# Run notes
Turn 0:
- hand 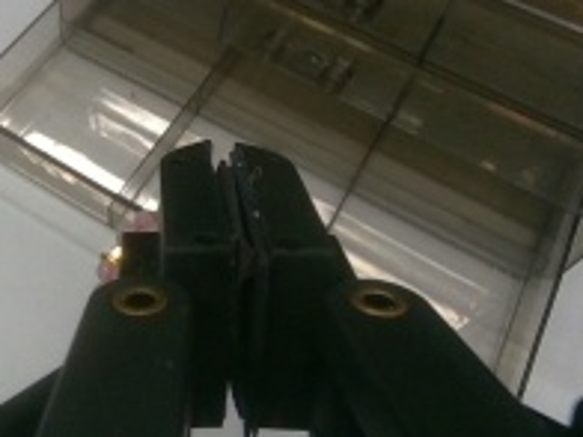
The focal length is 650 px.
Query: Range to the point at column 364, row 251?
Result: roughly 10.3 inches
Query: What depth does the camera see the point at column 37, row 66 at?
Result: roughly 10.6 inches
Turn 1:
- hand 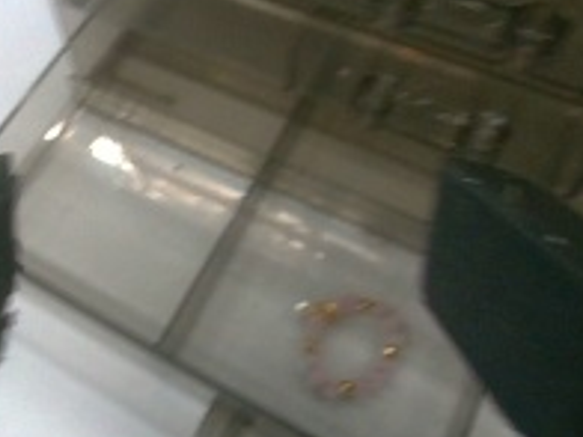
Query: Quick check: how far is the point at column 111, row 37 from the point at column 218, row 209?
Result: roughly 2.8 inches
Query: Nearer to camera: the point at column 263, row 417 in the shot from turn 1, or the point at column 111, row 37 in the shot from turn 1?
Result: the point at column 263, row 417 in the shot from turn 1
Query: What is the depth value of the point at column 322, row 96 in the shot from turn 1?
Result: roughly 6.8 inches
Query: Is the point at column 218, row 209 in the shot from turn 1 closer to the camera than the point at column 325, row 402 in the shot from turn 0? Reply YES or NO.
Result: NO
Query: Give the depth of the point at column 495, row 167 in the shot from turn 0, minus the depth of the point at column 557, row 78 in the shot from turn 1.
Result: 4.0 inches
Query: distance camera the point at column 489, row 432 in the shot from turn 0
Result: roughly 2.4 inches
